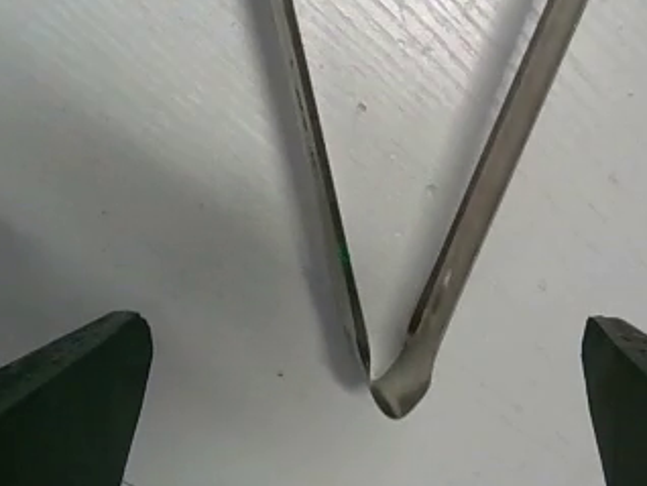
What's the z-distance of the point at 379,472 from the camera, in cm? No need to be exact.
28 cm
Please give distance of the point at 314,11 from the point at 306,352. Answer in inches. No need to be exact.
4 in
